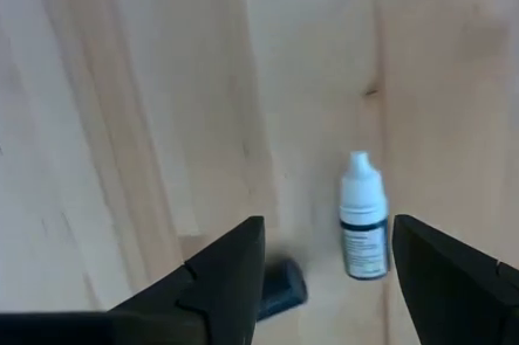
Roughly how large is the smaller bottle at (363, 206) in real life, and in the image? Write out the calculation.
Physical size ≈ 4.9 cm
Endpoints: (362, 151), (365, 278)
Apparent size = √((365 − 362)² + (278 − 151)²) = 127 px
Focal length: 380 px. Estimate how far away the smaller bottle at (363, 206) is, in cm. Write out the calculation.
Depth = focal length × physical size / apparent size = 380 × 4.9 / 127 = 14.7 cm
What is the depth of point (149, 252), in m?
0.16
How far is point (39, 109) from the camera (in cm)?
14.6
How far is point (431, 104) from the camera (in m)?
0.14
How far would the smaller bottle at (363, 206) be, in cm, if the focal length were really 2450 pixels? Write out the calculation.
Depth = focal length × physical size / apparent size = 2450 × 4.9 / 127 = 94.5 cm
